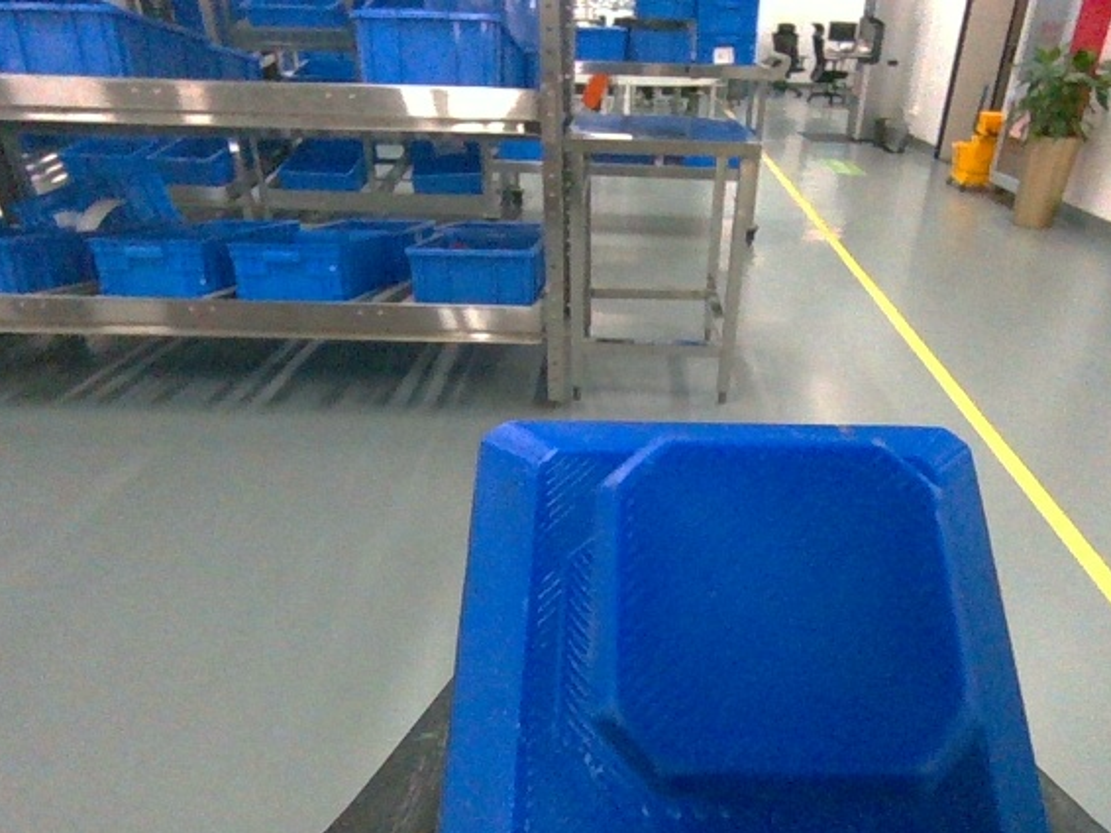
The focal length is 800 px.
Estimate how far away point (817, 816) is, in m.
0.062
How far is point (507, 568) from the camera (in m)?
0.065
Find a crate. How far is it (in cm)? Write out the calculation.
Pixel: (448, 270)
Edge pixels: (413, 264), (542, 264)
Apparent size = 542 - 413 = 129 px
Physical size: about 35.8 cm
Distance = focal length * physical size / apparent size = 800 * 35.8 / 129 = 222.0 cm
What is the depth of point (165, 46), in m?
2.081
